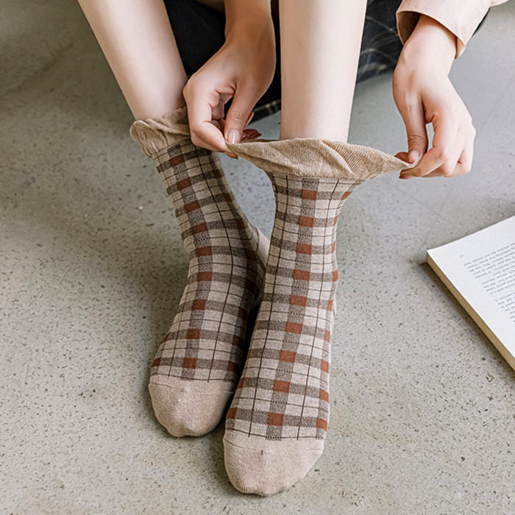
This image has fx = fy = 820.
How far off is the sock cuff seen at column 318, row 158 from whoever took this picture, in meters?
0.714 meters.
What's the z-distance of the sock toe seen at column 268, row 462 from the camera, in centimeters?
74.3 centimeters.
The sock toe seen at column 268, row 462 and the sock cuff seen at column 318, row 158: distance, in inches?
10.9 inches.
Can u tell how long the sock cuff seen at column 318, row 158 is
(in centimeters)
16.3 centimeters.
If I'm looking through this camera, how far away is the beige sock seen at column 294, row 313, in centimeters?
79.2 centimeters.
